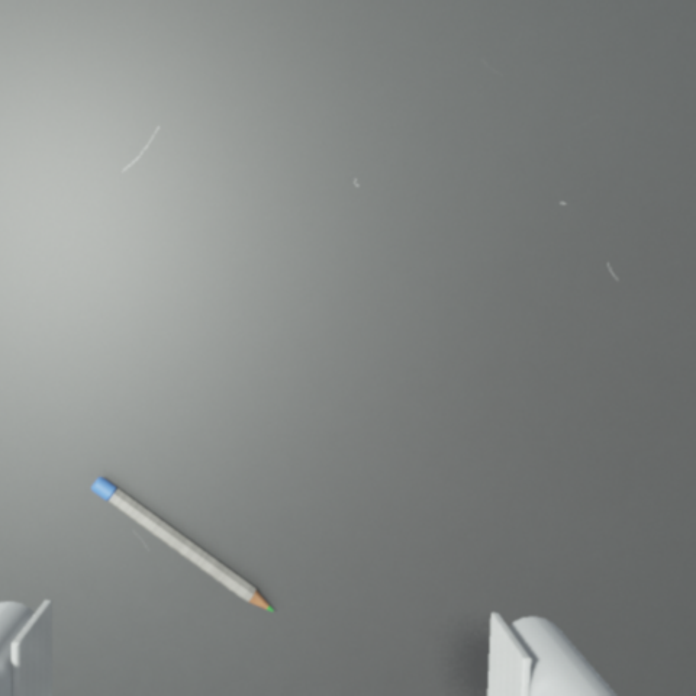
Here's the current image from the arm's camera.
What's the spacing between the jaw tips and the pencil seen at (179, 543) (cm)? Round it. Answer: 22 centimeters
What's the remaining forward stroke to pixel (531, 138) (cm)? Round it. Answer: 22 centimeters
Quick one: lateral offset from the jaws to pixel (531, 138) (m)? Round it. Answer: 0.12 meters right
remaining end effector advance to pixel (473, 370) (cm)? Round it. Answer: 22 centimeters
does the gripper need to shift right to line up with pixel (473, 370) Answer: Yes
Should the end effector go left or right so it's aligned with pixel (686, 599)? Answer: Right
